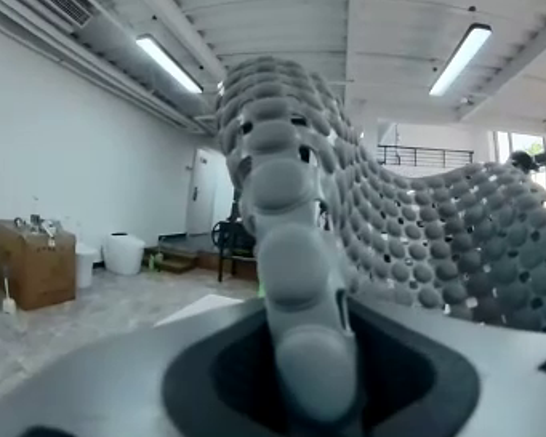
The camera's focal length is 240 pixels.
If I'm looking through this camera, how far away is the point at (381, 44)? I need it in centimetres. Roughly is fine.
186 cm.
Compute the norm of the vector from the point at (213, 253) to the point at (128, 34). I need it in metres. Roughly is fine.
Looks like 3.06 m.
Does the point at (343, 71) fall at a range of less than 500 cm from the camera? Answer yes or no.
yes
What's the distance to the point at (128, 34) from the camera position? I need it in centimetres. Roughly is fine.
It's roughly 178 cm from the lens.
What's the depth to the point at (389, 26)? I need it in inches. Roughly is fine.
It's about 62 in away.
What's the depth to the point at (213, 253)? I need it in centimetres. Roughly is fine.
It's 383 cm away.
